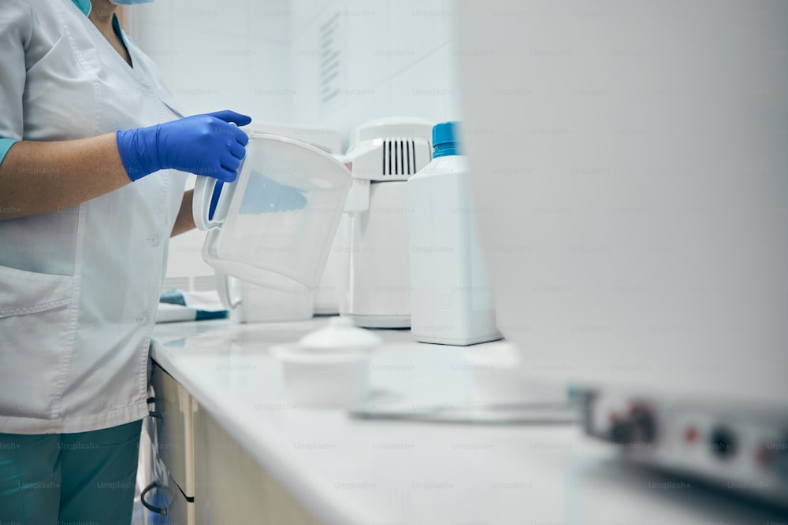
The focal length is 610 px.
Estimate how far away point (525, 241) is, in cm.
41.4
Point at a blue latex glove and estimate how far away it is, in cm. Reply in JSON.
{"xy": [187, 146], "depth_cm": 88.5}
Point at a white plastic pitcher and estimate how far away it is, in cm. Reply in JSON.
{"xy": [274, 214], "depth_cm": 88.9}
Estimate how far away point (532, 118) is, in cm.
40.4
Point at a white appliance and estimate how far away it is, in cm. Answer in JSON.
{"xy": [380, 219], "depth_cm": 106.0}
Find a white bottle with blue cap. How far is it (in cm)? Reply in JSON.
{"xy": [447, 251], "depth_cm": 85.7}
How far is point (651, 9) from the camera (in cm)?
36.8
